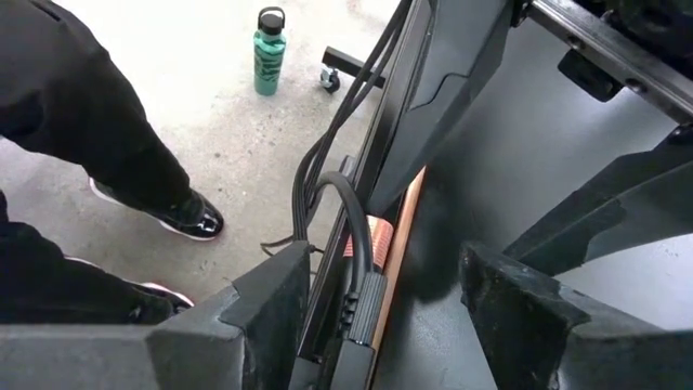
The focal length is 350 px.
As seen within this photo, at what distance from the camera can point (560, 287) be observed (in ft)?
0.24

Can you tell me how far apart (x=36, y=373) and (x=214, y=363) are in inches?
0.75

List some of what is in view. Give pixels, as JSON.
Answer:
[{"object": "green bottle", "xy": [266, 51]}]

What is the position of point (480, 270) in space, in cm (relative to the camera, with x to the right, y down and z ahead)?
(3.4, 1.9, 9.0)

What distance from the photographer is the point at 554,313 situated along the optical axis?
0.205 feet

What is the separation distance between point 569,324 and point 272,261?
64mm

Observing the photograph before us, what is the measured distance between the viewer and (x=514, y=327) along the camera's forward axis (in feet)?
0.24

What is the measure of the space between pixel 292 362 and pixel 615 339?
0.07 meters

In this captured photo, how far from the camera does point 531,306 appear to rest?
6.9 centimetres

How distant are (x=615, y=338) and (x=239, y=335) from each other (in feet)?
0.19

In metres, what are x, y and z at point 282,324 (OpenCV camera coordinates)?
(-0.015, 0.028, 0.077)

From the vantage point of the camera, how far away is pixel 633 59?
0.281ft

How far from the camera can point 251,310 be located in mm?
64

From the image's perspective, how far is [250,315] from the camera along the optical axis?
0.205ft

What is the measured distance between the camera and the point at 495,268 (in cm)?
8.4
